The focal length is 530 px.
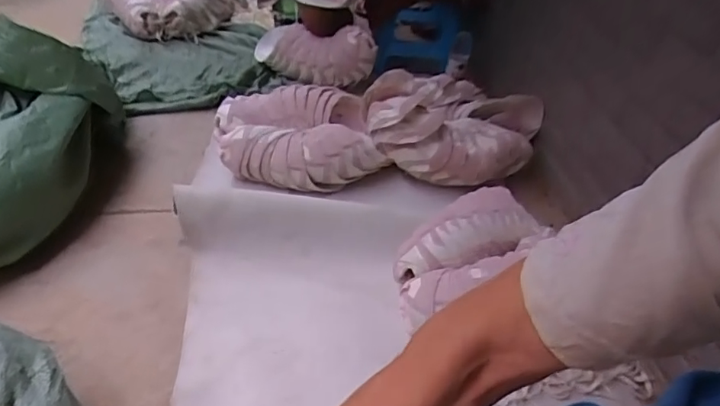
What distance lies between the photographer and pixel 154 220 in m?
1.197

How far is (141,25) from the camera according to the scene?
6.748ft

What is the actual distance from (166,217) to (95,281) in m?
0.221

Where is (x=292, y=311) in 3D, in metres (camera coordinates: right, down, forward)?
(-0.129, 0.207, 1.002)

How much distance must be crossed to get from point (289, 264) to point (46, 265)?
51.0cm

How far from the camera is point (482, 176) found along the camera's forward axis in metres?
1.325

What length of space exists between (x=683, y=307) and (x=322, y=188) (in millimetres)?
1087

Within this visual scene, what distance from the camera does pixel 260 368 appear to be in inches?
35.97

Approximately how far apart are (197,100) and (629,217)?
1562 mm

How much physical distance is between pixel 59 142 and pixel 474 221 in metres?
0.855

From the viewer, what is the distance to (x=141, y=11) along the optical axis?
203.3cm

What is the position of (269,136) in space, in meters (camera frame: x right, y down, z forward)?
(-0.224, -0.165, 1.301)

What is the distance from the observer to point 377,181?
1.315 m

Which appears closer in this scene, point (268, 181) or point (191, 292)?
point (191, 292)

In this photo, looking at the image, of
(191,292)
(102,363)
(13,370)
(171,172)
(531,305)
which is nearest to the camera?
(531,305)

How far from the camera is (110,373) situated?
2.988 ft

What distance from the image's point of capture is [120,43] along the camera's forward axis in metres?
2.013

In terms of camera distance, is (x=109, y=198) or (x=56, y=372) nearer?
(x=56, y=372)

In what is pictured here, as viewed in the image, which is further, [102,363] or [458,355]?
[102,363]

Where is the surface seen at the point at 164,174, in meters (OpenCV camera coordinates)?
(-0.515, -0.075, 1.383)

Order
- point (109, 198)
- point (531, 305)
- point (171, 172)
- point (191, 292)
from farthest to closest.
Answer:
1. point (171, 172)
2. point (109, 198)
3. point (191, 292)
4. point (531, 305)

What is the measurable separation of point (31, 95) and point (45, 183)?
27.7cm

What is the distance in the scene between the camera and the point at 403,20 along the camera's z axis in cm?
216.2
